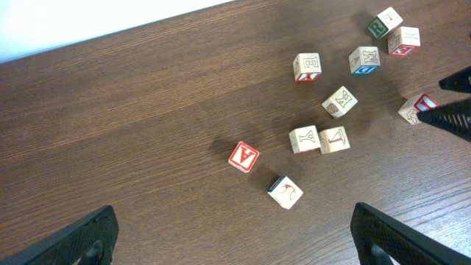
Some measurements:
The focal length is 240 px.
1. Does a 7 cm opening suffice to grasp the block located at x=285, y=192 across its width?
yes
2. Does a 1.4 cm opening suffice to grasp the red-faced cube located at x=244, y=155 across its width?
no
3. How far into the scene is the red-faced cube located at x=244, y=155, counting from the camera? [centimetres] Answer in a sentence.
The red-faced cube located at x=244, y=155 appears at a camera distance of 30.8 cm.
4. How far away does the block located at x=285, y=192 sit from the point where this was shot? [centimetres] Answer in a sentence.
The distance from the camera to the block located at x=285, y=192 is 30.3 cm.
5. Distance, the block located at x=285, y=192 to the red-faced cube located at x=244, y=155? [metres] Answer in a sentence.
The real-world distance between the block located at x=285, y=192 and the red-faced cube located at x=244, y=155 is approximately 0.069 m.
